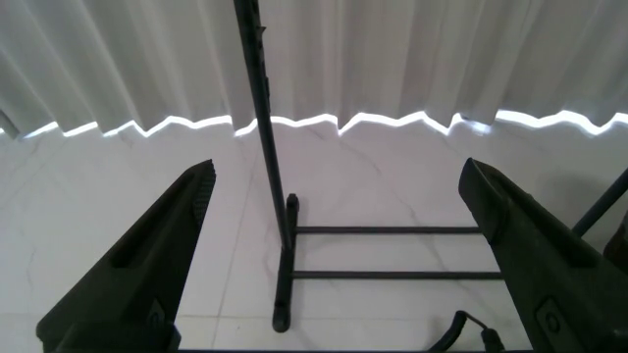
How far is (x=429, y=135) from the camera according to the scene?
49.51 inches

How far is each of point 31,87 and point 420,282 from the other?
5.013 feet

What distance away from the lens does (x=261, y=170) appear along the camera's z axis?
44.69 inches

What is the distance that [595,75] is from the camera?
1178mm

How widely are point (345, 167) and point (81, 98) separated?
3.483ft

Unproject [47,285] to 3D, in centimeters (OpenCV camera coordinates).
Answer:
(-73.4, 29.4, 85.0)

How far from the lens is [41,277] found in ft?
2.844

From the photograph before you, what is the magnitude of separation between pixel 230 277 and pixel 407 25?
3.154 ft

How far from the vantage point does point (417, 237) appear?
0.918 m

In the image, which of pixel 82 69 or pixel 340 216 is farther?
pixel 82 69

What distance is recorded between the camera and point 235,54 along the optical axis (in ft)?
3.680

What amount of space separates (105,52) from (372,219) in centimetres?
108.5

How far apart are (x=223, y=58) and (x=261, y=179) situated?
45.6 cm

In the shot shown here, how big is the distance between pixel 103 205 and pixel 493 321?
119.4 centimetres

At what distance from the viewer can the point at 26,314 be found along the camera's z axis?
0.800 m

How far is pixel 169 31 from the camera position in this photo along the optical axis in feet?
3.547

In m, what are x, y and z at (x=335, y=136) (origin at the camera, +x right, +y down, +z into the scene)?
(0.078, -0.165, 1.266)

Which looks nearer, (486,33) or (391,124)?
(486,33)

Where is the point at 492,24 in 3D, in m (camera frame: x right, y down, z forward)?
(0.577, -0.507, 1.032)

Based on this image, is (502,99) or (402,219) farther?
(502,99)

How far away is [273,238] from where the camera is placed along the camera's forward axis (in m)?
0.932
